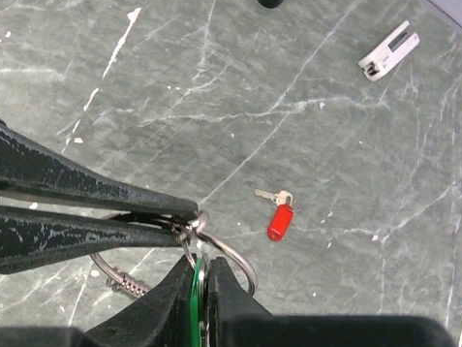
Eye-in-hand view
### Where in the image do you see the red key, and how far from the camera (in m)? If it isn't there, say "NOT_FOUND".
(279, 220), 0.469 m

